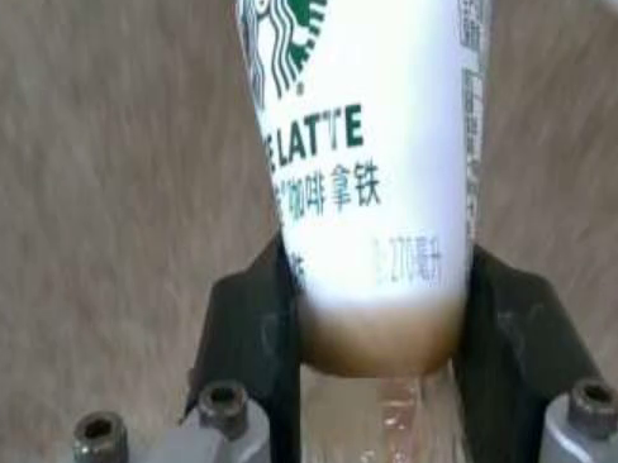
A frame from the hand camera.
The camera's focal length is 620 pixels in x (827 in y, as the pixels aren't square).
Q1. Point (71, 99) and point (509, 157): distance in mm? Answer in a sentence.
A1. It comes to 163 millimeters.

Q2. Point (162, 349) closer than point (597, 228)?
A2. no

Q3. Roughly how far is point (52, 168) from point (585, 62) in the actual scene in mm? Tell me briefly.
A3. 194 millimeters or so.

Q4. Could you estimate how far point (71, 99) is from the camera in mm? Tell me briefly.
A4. About 242 millimeters from the camera.

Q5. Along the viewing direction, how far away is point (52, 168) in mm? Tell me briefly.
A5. Estimated at 244 millimeters.

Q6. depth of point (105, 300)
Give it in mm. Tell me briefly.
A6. 233 millimeters, roughly.

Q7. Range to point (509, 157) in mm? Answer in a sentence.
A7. I'd estimate 198 millimeters.

